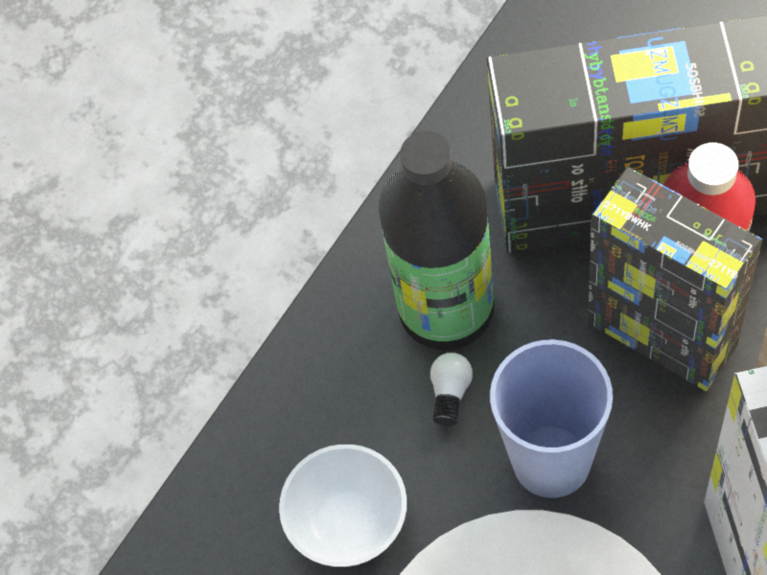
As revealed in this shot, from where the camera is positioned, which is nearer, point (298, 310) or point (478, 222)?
point (478, 222)

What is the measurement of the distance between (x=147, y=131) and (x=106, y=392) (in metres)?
0.385

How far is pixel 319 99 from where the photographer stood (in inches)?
89.46

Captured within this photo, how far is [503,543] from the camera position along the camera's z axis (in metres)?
1.081

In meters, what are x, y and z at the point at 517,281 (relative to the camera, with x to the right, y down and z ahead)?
(0.095, -0.004, 1.181)

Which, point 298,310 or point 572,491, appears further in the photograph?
point 298,310

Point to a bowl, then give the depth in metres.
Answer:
(342,505), 1.115 metres

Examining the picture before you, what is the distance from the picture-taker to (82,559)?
6.597 ft

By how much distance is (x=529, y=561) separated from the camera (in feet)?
3.545

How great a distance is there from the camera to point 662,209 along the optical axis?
1.020 metres

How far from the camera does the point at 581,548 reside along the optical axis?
1.074 metres

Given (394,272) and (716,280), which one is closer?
(716,280)

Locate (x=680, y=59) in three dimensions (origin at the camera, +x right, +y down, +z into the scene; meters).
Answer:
(0.189, -0.145, 1.062)

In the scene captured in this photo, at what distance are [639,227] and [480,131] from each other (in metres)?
0.251

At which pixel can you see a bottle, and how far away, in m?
(437, 245), 1.029 m

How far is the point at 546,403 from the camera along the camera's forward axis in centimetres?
109.8

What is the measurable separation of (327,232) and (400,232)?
1.151 m

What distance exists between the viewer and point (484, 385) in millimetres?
1148

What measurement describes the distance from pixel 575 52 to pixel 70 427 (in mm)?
1186
